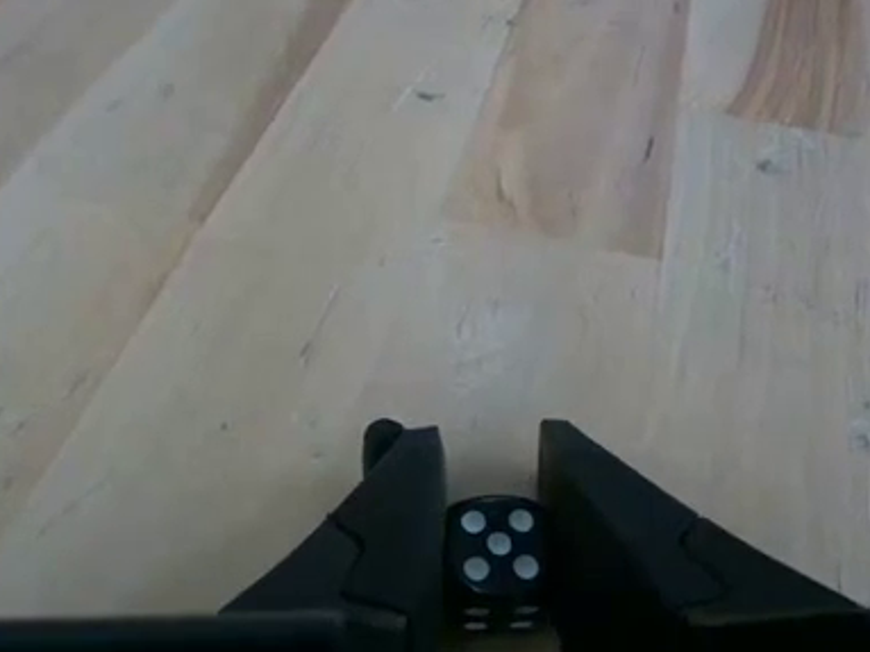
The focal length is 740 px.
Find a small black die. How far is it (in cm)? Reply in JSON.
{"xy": [496, 562], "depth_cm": 8.9}
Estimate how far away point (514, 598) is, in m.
0.088
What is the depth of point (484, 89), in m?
0.167
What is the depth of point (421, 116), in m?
0.161
